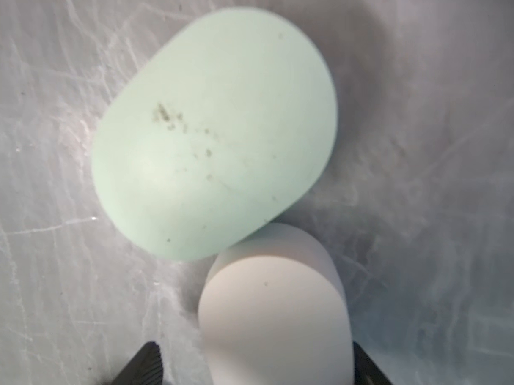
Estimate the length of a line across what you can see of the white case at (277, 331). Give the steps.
Real size ≈ 4.1 cm
Endpoints: (204, 349), (348, 314)
Size in pixels = √((348 - 204)² + (349 - 314)²) = 148 px
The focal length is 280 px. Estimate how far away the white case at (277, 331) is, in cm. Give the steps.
Depth = focal length · real size / size in pixels = 280 · 4.1 / 148 = 7.8 cm
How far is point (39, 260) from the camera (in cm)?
11.0
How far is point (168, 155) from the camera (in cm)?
6.1
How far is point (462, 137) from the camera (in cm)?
7.6
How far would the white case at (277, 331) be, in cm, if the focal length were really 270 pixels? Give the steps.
Depth = focal length · real size / size in pixels = 270 · 4.1 / 148 = 7.5 cm
